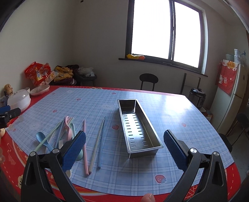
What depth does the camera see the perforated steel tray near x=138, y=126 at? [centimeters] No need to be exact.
35 cm
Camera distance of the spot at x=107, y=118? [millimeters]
383 mm
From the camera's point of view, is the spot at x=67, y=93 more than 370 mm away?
yes
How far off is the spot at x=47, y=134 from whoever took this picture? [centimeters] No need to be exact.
26 cm
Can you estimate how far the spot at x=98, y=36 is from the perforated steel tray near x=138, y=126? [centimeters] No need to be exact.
137 cm
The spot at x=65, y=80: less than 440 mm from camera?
no
